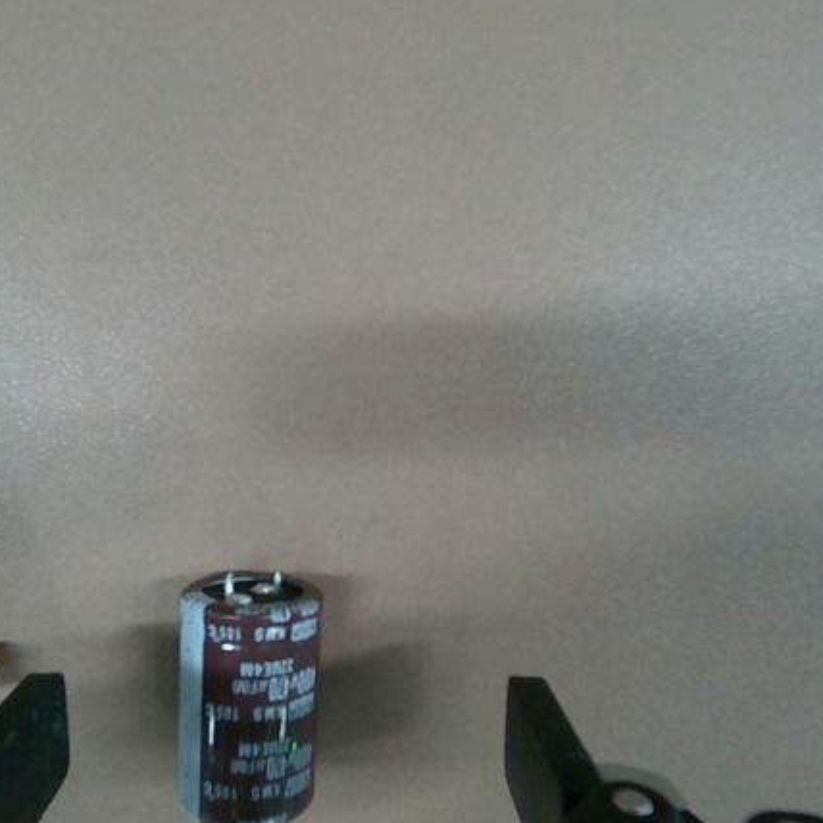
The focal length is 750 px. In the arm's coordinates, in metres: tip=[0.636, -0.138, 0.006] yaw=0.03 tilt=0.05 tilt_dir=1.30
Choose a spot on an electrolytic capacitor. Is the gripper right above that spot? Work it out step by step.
Electrolytic capacitor: pixel (250, 702)
Going straight down, the gripper lands at: (286, 716)
Error right in the image: about -0.007 m
Error up in the image: about 0.010 m
Image right, in the arm's axes = (cos(yaw), sin(yaw)) = (cos(0.03), sin(0.03)) = (1.000, 0.030)
Image up, in the arm's axes = (-sin(yaw), cos(yaw)) = (-0.030, 1.000)
Move = error right * image right + error up * image up = -0.007 * (1.000, 0.030) + 0.010 * (-0.030, 1.000) = (-0.007, 0.010) m
Goal = tip + move = (0.636, -0.138) + (-0.007, 0.010) = (0.629, -0.128) m
Distance to move = sqrt((-0.007)^2 + 0.010^2) = 0.012 m
Lined up (within 0.02 m)? 0.012 < 0.02, so yes
